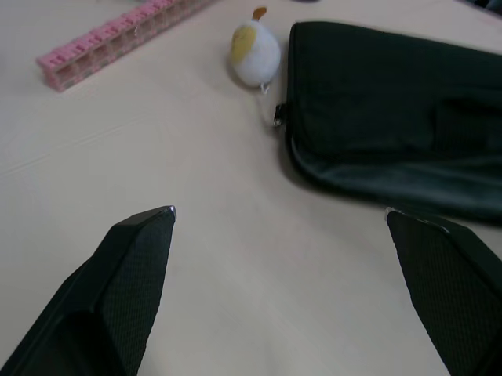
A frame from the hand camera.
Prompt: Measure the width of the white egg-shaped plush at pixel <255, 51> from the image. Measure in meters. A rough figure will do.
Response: Something like 0.06 m.

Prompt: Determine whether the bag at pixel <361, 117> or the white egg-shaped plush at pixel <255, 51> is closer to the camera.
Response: The bag, I think.

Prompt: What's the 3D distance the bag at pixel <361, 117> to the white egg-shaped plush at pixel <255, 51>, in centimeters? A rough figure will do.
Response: They're about 15 cm apart.

